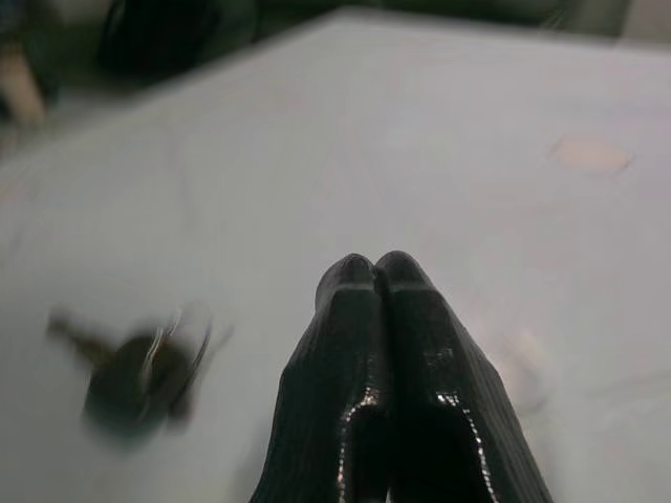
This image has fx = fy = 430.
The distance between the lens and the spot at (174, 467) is 130 millimeters.
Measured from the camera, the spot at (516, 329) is 172 millimeters away.
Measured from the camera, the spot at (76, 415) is 143 millimeters away.
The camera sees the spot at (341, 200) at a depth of 244 millimeters.
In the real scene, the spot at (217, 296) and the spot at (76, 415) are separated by 65 millimeters, point to point.
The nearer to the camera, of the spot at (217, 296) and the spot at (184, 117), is the spot at (217, 296).
